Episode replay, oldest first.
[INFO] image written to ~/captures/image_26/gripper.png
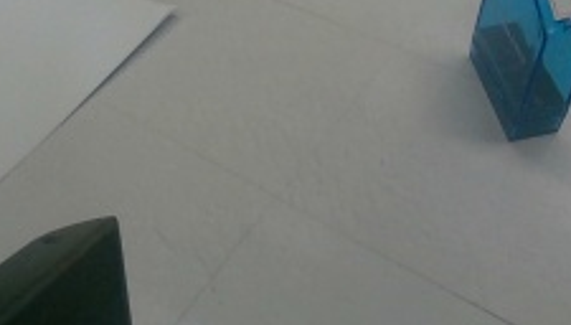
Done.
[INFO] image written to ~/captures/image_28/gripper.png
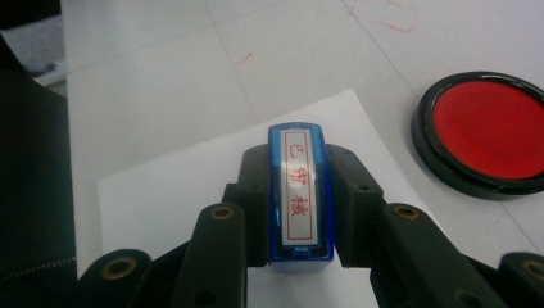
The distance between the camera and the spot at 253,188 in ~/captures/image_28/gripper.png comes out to 76mm.
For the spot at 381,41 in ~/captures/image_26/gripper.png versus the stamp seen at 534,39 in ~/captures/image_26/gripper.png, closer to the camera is the stamp seen at 534,39 in ~/captures/image_26/gripper.png.
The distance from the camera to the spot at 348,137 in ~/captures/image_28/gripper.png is 152mm.
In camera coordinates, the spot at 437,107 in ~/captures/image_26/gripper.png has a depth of 225mm.
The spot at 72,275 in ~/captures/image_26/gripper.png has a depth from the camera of 77mm.
